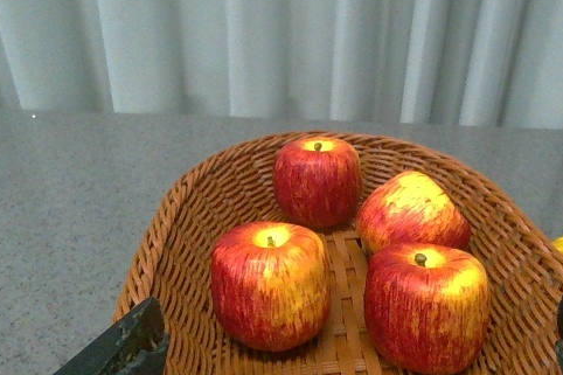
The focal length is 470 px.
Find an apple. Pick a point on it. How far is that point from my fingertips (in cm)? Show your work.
Where the fingertips would meet: at (356, 288), depth ≈ 10.2 cm
Apple: at (428, 301), depth ≈ 22.6 cm
Forward = object depth - fingertip depth = 22.6 - 10.2 = 12.4 cm
Right of the fingertips ≈ 4.7 cm
Down from the fingertips ≈ 2.9 cm
Total distance = √(forward² + right² + down²) = √(12.4² + 4.7² + 2.9²) = 13.6 cm
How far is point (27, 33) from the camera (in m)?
0.615
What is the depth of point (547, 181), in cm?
50.7
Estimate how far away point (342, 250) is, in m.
0.359
